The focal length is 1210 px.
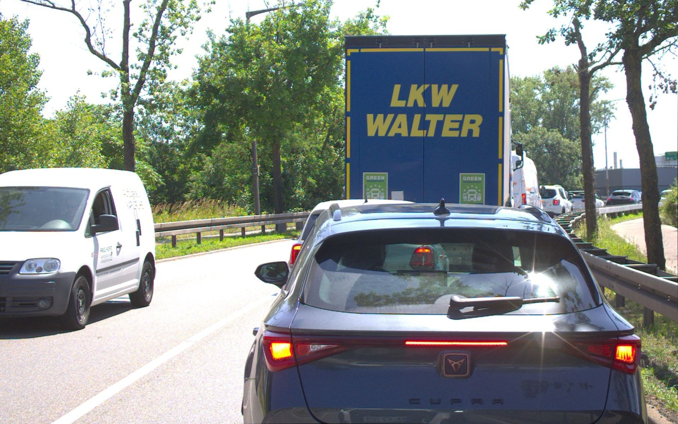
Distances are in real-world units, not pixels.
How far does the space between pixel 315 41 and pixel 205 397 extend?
3118cm

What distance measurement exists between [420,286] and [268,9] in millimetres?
43920

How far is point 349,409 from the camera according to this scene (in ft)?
14.6

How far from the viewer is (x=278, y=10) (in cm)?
4109

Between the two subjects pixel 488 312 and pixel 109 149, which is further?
pixel 109 149

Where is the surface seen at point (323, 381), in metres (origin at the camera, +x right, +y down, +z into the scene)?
(-0.05, 0.65, 4.60)

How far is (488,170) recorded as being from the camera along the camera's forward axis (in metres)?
19.4

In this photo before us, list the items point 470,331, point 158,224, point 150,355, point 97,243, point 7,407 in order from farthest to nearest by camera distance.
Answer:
point 158,224 > point 97,243 > point 150,355 > point 7,407 > point 470,331

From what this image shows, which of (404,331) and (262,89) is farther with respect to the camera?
(262,89)

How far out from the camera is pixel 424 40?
1935 cm

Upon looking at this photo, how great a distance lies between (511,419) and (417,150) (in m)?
15.1

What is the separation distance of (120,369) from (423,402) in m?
6.35

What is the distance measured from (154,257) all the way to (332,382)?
11.4 m

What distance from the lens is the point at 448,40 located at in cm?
1930

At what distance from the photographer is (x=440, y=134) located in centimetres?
1932

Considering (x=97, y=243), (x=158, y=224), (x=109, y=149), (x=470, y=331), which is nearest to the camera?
(x=470, y=331)

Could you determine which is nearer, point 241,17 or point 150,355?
point 150,355

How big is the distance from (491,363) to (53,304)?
947 cm

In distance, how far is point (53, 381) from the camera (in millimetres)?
9717

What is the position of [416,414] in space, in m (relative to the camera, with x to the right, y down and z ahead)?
(0.29, 0.75, 4.43)

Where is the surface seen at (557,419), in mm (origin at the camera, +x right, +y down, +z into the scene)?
(802, 766, 4396)

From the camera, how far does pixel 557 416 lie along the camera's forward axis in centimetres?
441

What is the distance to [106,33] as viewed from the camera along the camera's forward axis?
2835cm
